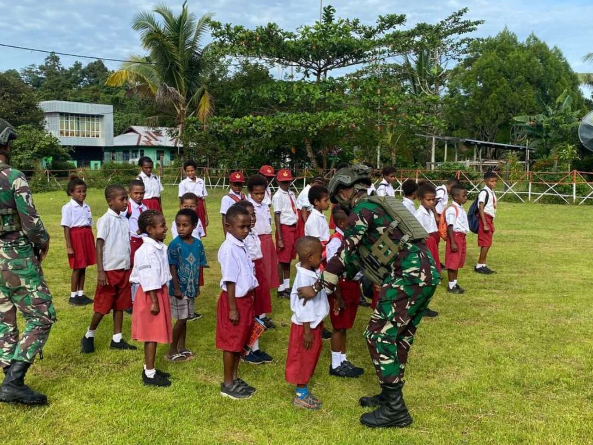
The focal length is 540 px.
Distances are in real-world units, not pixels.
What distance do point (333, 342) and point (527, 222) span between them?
12.2 metres

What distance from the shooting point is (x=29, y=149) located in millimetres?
29133

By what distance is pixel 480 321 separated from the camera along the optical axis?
19.7ft

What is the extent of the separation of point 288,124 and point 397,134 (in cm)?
1185

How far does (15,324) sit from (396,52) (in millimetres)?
19299

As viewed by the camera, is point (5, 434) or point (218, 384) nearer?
point (5, 434)

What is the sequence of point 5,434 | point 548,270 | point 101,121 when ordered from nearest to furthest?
point 5,434
point 548,270
point 101,121

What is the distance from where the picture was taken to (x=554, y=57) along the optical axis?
1533 inches

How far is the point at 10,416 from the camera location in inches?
142

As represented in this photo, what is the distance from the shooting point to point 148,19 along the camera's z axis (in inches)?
853

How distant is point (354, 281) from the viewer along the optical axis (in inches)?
176

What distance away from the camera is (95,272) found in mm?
8585

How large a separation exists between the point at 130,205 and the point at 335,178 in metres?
3.64

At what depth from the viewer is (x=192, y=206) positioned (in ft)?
19.1

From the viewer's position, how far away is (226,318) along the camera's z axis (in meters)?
4.03

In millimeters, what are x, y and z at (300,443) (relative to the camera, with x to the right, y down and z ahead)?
(22, 1375, 3377)

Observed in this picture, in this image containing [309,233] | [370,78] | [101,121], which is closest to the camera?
[309,233]

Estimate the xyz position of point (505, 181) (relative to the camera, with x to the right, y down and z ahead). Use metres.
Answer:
(8.51, -1.69, 22.25)

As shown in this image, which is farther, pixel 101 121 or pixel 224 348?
pixel 101 121

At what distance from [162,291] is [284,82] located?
55.7ft

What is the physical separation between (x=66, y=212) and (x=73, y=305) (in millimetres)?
1172

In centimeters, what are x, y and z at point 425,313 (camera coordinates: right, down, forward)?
(145, 103, 616)

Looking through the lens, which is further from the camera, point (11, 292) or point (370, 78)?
point (370, 78)
